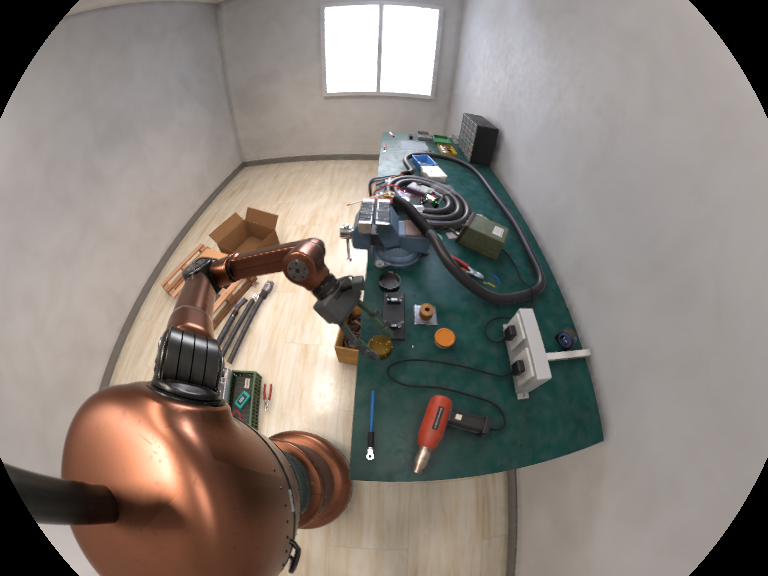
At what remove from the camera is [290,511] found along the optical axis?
287 millimetres

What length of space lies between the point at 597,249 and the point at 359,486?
149.9 cm

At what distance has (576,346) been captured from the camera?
0.711 metres

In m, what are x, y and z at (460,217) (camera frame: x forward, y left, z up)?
(1.129, -0.362, 0.334)

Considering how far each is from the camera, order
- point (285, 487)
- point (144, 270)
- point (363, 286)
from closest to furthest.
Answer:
point (285, 487) → point (363, 286) → point (144, 270)

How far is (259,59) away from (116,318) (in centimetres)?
330.0

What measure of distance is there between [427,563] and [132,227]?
3225 millimetres

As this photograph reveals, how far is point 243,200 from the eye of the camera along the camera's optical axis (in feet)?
8.496

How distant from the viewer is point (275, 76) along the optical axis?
2210 mm

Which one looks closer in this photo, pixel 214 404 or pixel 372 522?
pixel 214 404

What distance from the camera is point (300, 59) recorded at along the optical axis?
6.792 feet

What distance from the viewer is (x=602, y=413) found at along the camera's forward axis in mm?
550

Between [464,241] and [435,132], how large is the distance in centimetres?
270.9

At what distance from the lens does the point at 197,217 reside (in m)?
2.372

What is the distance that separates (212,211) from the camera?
8.111 ft

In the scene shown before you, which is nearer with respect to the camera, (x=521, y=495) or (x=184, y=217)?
(x=521, y=495)

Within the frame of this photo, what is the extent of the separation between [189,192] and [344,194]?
1.859 metres

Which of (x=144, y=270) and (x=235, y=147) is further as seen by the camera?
(x=235, y=147)

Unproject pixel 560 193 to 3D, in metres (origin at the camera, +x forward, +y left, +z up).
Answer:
(0.865, -0.772, 0.413)

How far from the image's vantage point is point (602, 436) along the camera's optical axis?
498mm

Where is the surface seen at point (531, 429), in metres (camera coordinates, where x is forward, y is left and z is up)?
(0.550, -0.415, -0.398)

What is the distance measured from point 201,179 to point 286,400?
2.773 meters

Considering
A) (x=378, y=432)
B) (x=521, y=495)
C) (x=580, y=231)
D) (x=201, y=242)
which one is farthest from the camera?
(x=201, y=242)
